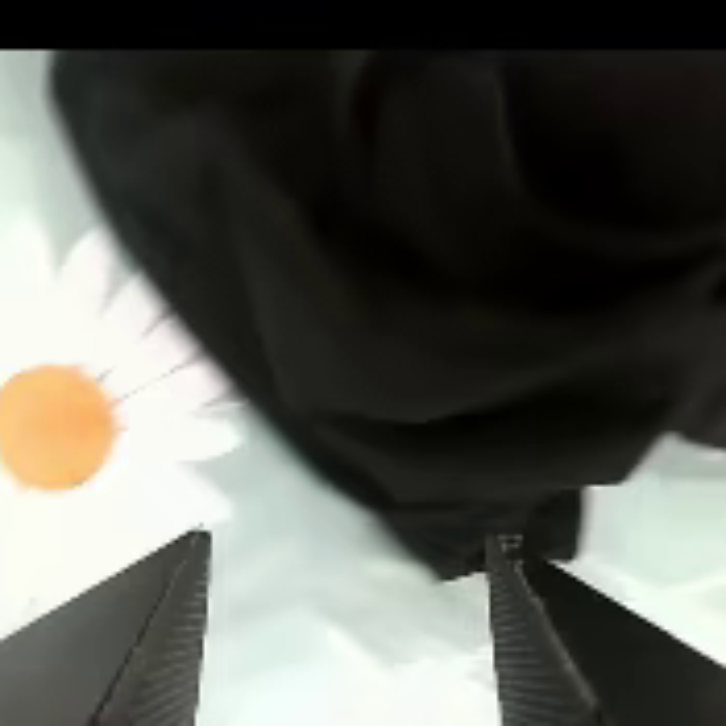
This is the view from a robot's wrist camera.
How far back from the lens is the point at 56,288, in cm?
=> 28.9 cm
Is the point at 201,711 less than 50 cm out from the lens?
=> yes
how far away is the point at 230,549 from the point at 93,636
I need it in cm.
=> 23.9 cm
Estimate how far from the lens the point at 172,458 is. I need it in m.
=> 0.309 m
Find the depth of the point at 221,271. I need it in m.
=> 0.314 m
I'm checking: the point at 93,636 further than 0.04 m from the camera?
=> yes
